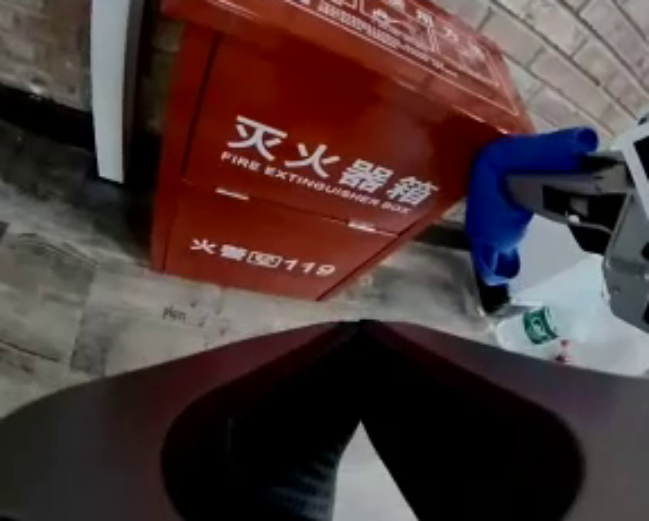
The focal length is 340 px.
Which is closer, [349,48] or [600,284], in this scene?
[349,48]

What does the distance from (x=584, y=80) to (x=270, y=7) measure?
1.914ft

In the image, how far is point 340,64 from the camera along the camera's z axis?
212 mm

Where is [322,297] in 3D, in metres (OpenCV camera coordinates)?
(-0.005, 0.073, 0.689)

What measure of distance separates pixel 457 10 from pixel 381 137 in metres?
0.270

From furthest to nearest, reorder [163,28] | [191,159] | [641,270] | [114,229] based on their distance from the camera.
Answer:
1. [114,229]
2. [163,28]
3. [191,159]
4. [641,270]

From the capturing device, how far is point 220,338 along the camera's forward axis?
0.624 m

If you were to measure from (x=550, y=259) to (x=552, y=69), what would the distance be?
0.469 m

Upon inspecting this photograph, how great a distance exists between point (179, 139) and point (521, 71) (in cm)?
51.9

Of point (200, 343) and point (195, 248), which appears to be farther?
point (200, 343)

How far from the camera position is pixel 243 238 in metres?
0.474

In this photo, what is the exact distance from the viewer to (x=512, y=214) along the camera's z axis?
258mm

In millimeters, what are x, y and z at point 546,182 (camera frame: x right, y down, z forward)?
(158, -48, 210)

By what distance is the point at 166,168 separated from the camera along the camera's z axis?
34.2 cm

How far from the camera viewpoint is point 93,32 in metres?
0.329

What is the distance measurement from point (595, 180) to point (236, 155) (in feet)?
0.990

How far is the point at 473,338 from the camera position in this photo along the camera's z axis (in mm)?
874

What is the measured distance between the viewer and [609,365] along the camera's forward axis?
42.70 inches

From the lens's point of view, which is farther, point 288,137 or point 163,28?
point 163,28

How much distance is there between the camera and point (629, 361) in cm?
117.0

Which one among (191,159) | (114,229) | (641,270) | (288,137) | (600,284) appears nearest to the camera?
(641,270)

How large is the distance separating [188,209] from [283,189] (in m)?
0.132

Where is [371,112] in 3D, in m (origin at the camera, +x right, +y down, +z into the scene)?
(0.038, -0.120, 0.259)
